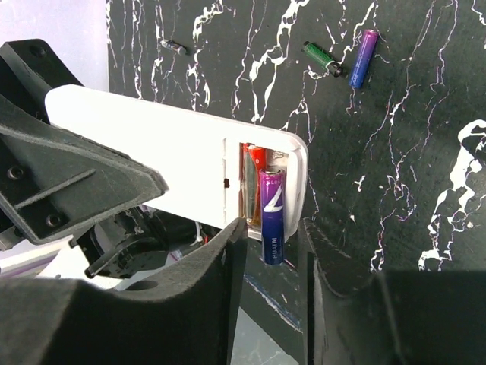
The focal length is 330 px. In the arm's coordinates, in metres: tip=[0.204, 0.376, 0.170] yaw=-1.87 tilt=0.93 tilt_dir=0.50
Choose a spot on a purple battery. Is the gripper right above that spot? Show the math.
Purple battery: at (272, 176)
Where the gripper would land: (270, 224)
Error right in the image ≈ 0.007 m
Error up in the image ≈ 0.024 m
Image right, in the arm's axes = (cos(yaw), sin(yaw)) = (cos(-1.87), sin(-1.87)) = (-0.295, -0.956)
Image up, in the arm's axes = (-sin(yaw), cos(yaw)) = (0.956, -0.295)
Move = error right × image right + error up × image up = 0.007 × (-0.295, -0.956) + 0.024 × (0.956, -0.295) = (0.021, -0.014) m
New position = tip + move = (0.204, 0.376) + (0.021, -0.014) = (0.225, 0.362) m
Distance to move = √(0.021² + (-0.014)²) = 0.025 m
Lined up (within 0.02 m)? 0.025 ≥ 0.02, so no
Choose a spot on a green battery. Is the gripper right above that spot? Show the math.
Green battery: at (312, 51)
Where the gripper would land: (270, 224)
Error right in the image ≈ -0.088 m (measured parallel to the ground, though from here the point appears right of the landing spot)
Error up in the image ≈ 0.091 m
Image right, in the arm's axes = (cos(yaw), sin(yaw)) = (cos(-1.87), sin(-1.87)) = (-0.295, -0.956)
Image up, in the arm's axes = (-sin(yaw), cos(yaw)) = (0.956, -0.295)
Move = error right × image right + error up × image up = -0.088 × (-0.295, -0.956) + 0.091 × (0.956, -0.295) = (0.113, 0.057) m
New position = tip + move = (0.204, 0.376) + (0.113, 0.057) = (0.317, 0.433) m
Distance to move = √(0.113² + 0.057²) = 0.127 m
Lined up (within 0.02 m)? 0.127 ≥ 0.02, so no
